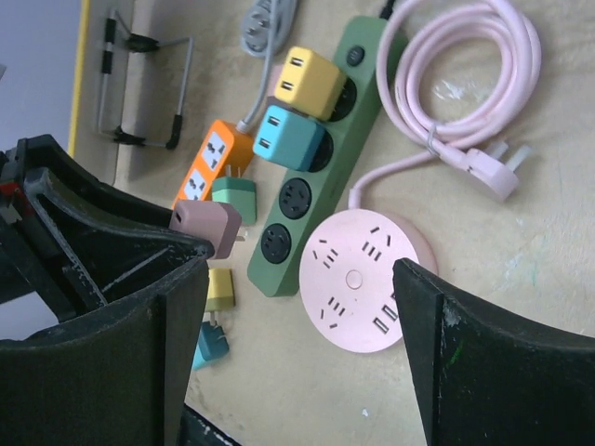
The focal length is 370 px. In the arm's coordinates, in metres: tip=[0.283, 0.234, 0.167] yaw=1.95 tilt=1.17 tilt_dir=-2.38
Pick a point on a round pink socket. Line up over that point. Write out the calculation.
Round pink socket: at (351, 251)
Going straight down, the gripper lands at: (442, 270)
Gap right in the image ≈ -0.057 m
Gap up in the image ≈ 0.016 m
Image right, in the arm's axes = (cos(yaw), sin(yaw)) = (cos(1.95), sin(1.95)) = (-0.370, 0.929)
Image up, in the arm's axes = (-sin(yaw), cos(yaw)) = (-0.929, -0.370)
Move = gap right · image right + gap up · image up = -0.057 · (-0.370, 0.929) + 0.016 · (-0.929, -0.370) = (0.006, -0.059) m
New position = tip + move = (0.283, 0.234) + (0.006, -0.059) = (0.289, 0.175) m
Distance to move = √(0.006² + (-0.059)²) = 0.059 m
Lined up before moving (within 0.02 m)? 0.059 ≥ 0.02, so no
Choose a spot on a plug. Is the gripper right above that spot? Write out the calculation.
Plug: at (310, 83)
Going straight down, the gripper lands at: (442, 270)
Gap right in the image ≈ -0.059 m
Gap up in the image ≈ 0.135 m
Image right, in the arm's axes = (cos(yaw), sin(yaw)) = (cos(1.95), sin(1.95)) = (-0.370, 0.929)
Image up, in the arm's axes = (-sin(yaw), cos(yaw)) = (-0.929, -0.370)
Move = gap right · image right + gap up · image up = -0.059 · (-0.370, 0.929) + 0.135 · (-0.929, -0.370) = (-0.104, -0.105) m
New position = tip + move = (0.283, 0.234) + (-0.104, -0.105) = (0.179, 0.129) m
Distance to move = √((-0.104)² + (-0.105)²) = 0.148 m
Lined up (within 0.02 m)? 0.148 ≥ 0.02, so no
